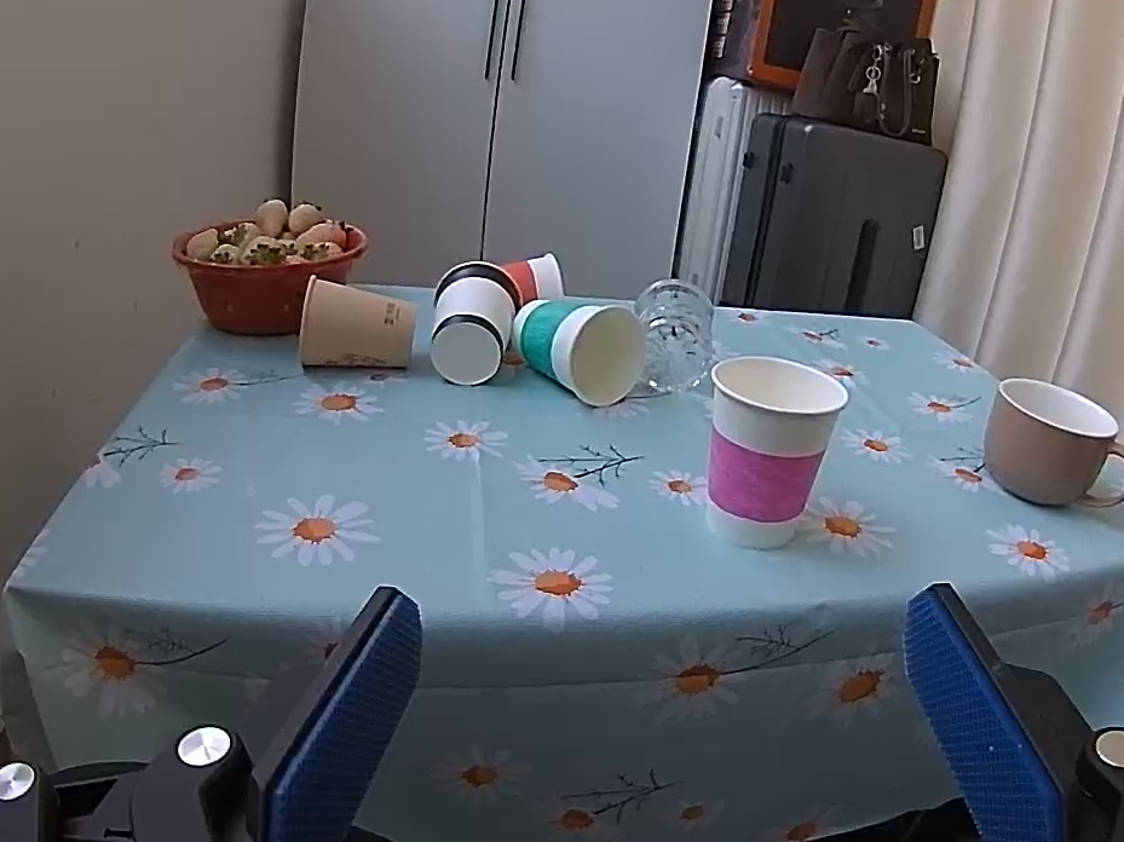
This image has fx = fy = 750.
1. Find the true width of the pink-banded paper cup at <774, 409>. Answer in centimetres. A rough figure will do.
6
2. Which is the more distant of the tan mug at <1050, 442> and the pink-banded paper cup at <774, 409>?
tan mug
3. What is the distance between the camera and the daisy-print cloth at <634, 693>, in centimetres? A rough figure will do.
36
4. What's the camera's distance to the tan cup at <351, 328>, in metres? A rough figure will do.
0.51
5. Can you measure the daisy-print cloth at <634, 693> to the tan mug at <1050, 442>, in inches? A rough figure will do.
13
